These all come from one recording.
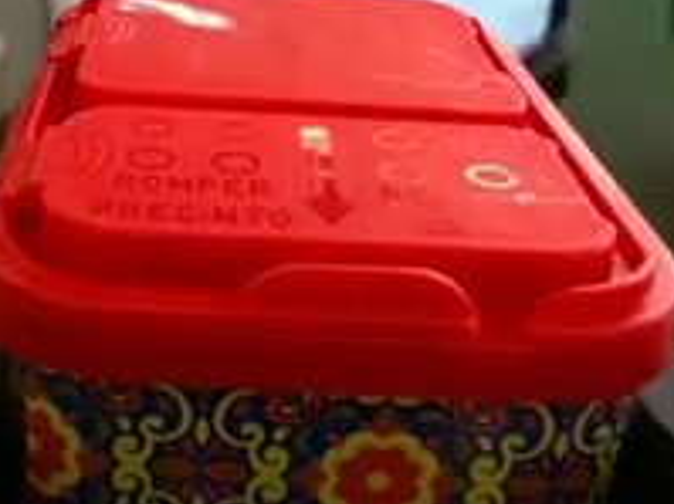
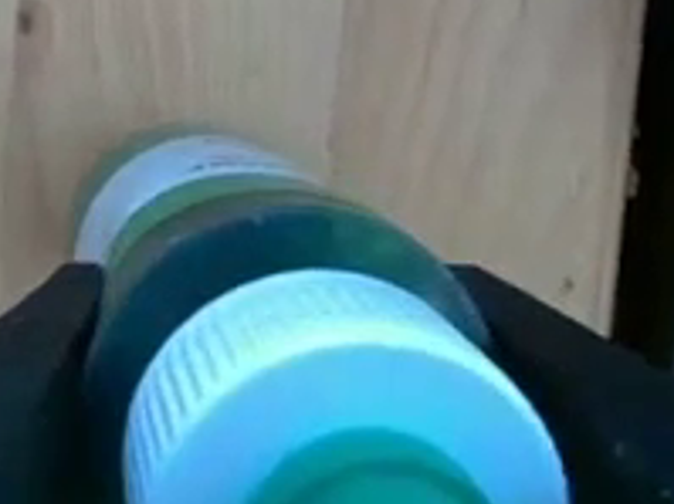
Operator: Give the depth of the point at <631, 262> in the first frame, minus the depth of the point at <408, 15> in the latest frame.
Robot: -8.7 centimeters
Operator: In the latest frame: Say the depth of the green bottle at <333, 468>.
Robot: 6.5 centimeters
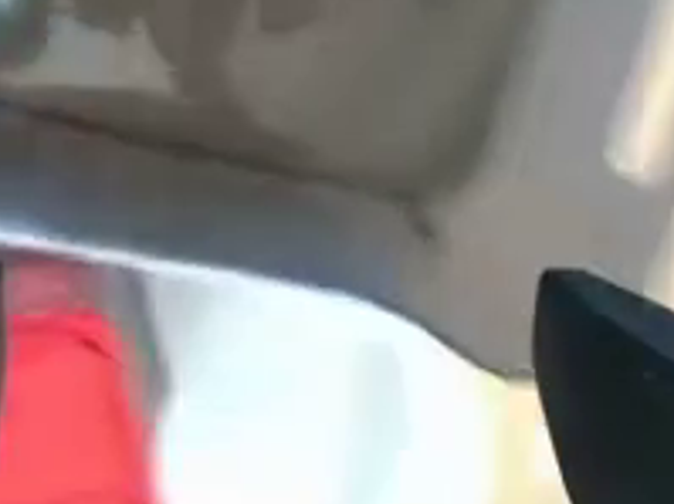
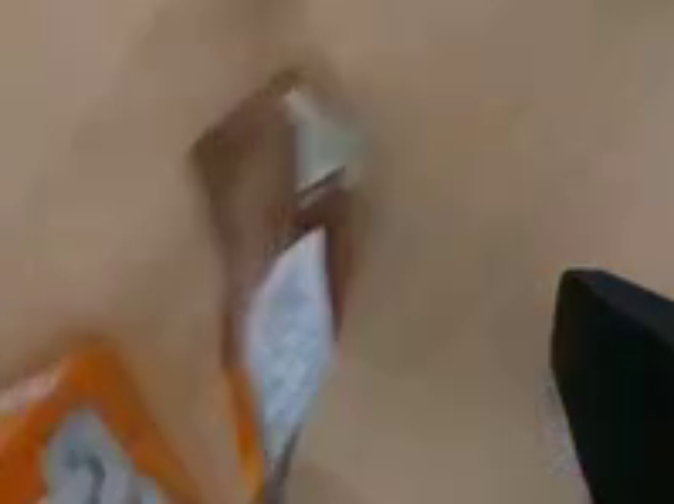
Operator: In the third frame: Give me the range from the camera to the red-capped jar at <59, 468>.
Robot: 20.8 centimeters
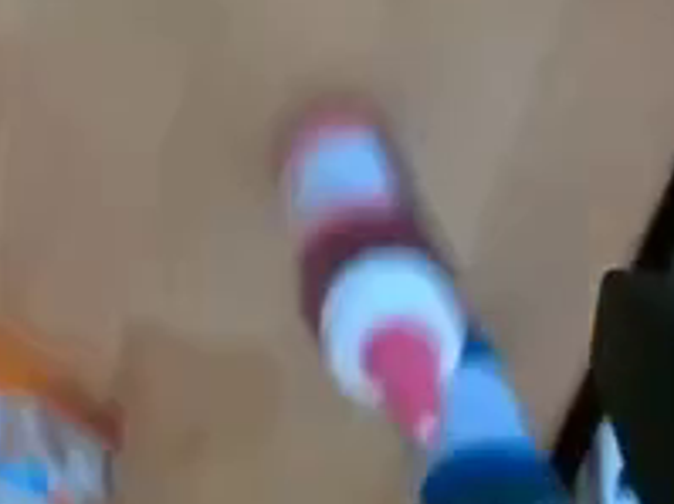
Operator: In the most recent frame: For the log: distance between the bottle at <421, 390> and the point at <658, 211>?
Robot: 14.8 centimeters
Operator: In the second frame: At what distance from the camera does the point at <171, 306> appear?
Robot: 8.1 centimeters
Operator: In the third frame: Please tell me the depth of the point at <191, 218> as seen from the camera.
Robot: 27.1 centimeters
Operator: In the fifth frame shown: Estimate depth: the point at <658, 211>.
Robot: 33.9 centimeters
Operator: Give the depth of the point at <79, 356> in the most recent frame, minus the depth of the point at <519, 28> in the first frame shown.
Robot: -201.0 centimeters
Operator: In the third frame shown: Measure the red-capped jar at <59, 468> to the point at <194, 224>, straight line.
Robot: 7.8 centimeters
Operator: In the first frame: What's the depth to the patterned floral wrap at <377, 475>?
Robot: 7.3 centimeters
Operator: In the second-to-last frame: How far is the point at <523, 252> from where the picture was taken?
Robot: 26.3 centimeters
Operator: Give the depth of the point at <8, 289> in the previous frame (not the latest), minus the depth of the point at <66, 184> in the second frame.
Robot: 12.3 centimeters
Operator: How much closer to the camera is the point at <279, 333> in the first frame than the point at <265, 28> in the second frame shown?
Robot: 9.0 centimeters
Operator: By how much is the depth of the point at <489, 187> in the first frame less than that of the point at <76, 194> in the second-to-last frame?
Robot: 19.0 centimeters
